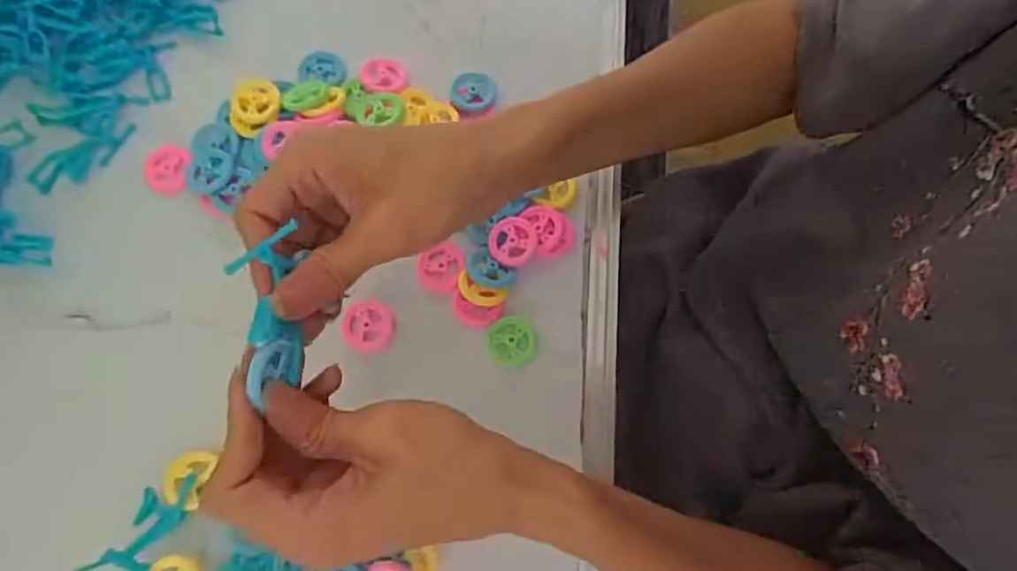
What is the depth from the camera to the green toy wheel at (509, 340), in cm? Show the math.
Edge pixels: (486, 340), (538, 340)
True span across the view ≈ 3.0 cm
Span in the image = 538 - 486 = 52 px
Focal length ≈ 600 px
Depth = focal length × true span / span in the image = 600 × 3.0 / 52 = 34.6 cm
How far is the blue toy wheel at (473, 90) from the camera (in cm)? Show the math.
Edge pixels: (449, 93), (498, 93)
True span across the view ≈ 3.1 cm
Span in the image = 498 - 449 = 49 px
Depth = focal length × true span / span in the image = 600 × 3.1 / 49 = 38.0 cm
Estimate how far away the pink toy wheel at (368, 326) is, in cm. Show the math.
Edge pixels: (341, 325), (396, 325)
True span across the view ≈ 3.2 cm
Span in the image = 396 - 341 = 55 px
Depth = focal length × true span / span in the image = 600 × 3.2 / 55 = 34.9 cm
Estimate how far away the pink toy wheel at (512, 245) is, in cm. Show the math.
Edge pixels: (512, 216), (512, 267)
True span across the view ≈ 3.0 cm
Span in the image = 267 - 216 = 51 px
Depth = focal length × true span / span in the image = 600 × 3.0 / 51 = 35.3 cm
